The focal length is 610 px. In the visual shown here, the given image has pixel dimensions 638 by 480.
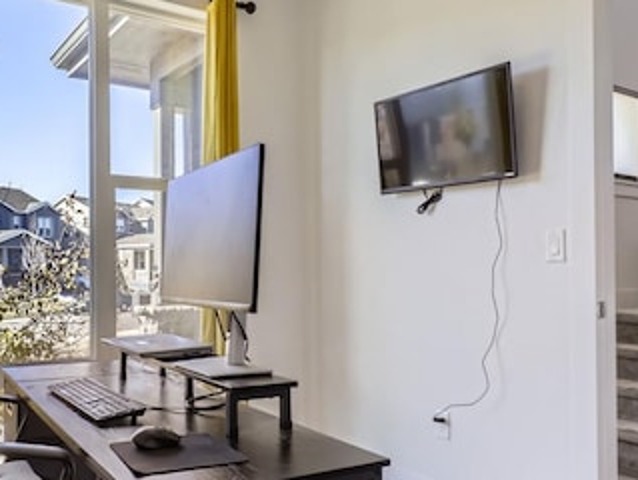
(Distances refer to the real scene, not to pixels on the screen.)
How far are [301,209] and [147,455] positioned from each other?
251cm

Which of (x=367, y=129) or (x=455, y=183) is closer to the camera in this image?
(x=455, y=183)

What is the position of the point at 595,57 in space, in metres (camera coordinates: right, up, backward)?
(0.95, 0.65, -2.46)

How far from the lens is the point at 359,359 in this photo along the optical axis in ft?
10.9

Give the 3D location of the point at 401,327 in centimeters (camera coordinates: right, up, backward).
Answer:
(37, -43, -313)

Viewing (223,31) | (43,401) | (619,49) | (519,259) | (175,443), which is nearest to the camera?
(175,443)

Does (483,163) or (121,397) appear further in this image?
(483,163)

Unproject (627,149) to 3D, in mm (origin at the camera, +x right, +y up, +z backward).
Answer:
(2357, 711, -5487)

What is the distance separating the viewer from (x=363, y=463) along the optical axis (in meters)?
1.28

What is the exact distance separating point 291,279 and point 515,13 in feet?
5.58

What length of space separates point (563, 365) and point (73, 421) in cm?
185

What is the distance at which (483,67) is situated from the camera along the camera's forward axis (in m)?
2.82

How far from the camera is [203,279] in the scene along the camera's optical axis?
1720mm

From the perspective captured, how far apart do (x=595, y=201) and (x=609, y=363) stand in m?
0.59

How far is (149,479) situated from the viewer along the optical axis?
42.9 inches

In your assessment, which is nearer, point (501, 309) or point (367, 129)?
point (501, 309)

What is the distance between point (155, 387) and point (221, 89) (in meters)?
1.77

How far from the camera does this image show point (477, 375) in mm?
2801

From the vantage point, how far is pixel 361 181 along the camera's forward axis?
3.33 m

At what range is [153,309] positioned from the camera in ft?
10.1

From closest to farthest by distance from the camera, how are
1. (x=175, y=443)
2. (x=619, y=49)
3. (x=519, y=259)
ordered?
(x=175, y=443), (x=519, y=259), (x=619, y=49)

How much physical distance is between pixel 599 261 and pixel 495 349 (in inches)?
21.6

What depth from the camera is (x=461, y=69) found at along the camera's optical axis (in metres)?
2.90
